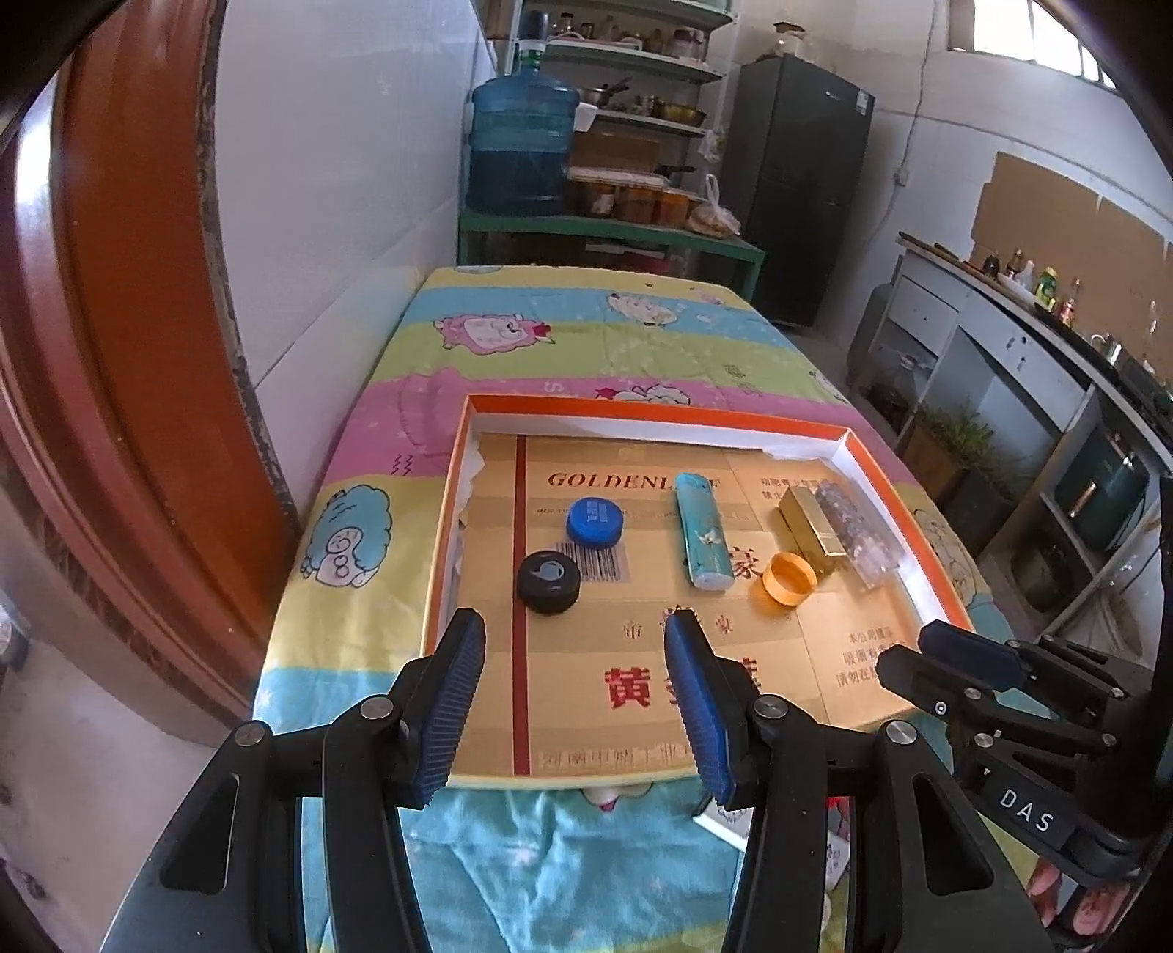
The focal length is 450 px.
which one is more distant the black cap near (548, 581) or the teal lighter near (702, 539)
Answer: Of the black cap near (548, 581) and the teal lighter near (702, 539), the more remote from the camera is the teal lighter.
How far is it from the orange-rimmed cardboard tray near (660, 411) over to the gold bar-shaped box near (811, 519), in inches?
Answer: The vector from the orange-rimmed cardboard tray near (660, 411) to the gold bar-shaped box near (811, 519) has a length of 4.9 inches.
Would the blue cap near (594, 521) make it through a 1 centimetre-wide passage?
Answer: No
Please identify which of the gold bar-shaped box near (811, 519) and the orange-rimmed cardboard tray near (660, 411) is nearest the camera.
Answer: Comparing the gold bar-shaped box near (811, 519) with the orange-rimmed cardboard tray near (660, 411), the nearer to the camera is the gold bar-shaped box.
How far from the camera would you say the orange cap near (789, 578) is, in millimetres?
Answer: The distance from the camera to the orange cap near (789, 578) is 231 millimetres.
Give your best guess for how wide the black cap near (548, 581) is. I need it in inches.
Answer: The estimated width of the black cap near (548, 581) is 1.2 inches.
